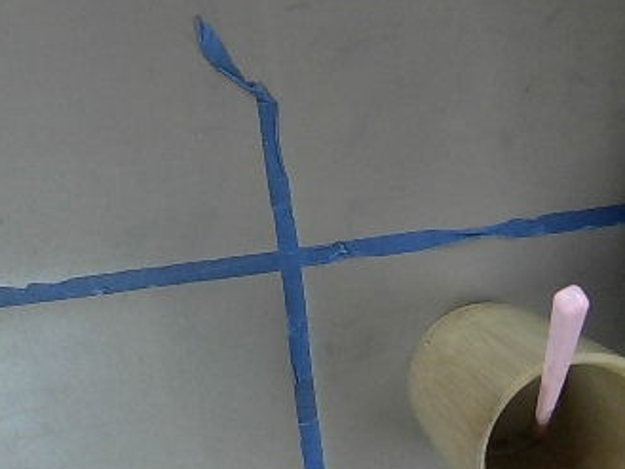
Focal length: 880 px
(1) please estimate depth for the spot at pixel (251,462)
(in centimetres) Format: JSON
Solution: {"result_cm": 44.2}
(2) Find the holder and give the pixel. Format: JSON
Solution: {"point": [565, 437]}
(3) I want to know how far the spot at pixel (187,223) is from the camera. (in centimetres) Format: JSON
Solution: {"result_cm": 42.9}
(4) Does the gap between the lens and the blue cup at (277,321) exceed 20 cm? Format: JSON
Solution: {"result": null}
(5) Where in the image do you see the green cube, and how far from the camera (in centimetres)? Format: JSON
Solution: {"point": null, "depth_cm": null}
